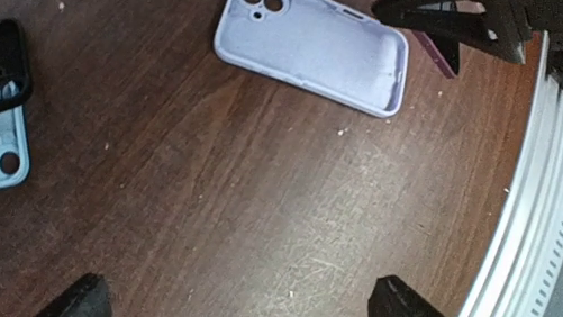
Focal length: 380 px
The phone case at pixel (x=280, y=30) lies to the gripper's right.
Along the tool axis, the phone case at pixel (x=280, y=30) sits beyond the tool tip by 21.5 cm.
